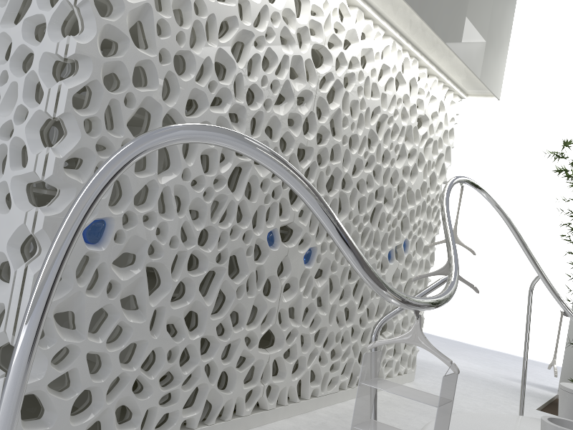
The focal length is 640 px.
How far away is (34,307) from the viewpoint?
1715mm

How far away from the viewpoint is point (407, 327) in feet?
21.5

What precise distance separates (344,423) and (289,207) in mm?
1773

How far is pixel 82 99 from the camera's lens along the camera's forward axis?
3047 mm

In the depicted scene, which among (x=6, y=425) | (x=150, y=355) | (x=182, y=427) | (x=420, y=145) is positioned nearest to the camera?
(x=6, y=425)

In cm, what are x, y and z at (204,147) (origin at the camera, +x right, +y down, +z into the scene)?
(-46, -38, 352)

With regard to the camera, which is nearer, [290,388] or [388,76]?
[290,388]

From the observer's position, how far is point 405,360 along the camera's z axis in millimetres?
6693

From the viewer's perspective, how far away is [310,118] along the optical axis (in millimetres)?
4481

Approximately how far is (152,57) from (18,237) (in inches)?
42.1

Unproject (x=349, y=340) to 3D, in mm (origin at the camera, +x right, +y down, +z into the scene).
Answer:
(541, 1068, 5460)

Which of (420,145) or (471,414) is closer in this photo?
(471,414)

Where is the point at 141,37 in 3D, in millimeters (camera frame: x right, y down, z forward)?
(-722, -883, 3135)

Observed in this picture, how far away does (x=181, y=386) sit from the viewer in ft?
12.2

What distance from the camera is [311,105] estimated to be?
173 inches

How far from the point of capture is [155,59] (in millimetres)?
3118

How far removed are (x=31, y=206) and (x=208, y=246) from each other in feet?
3.75

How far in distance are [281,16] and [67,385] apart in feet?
8.12

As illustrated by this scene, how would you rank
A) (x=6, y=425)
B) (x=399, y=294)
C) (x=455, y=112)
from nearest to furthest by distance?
1. (x=6, y=425)
2. (x=399, y=294)
3. (x=455, y=112)

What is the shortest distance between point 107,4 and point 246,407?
2.71 m

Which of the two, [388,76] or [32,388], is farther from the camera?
[388,76]

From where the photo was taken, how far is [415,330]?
2770mm

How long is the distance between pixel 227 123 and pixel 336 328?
225 centimetres
